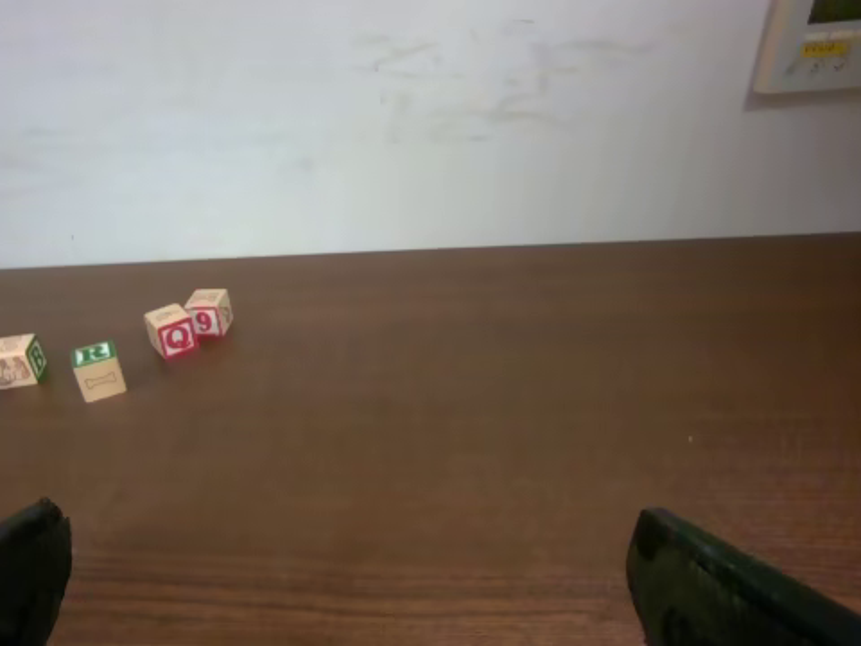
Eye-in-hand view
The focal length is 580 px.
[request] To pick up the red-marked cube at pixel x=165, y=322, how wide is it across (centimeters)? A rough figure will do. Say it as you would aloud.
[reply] Four centimetres
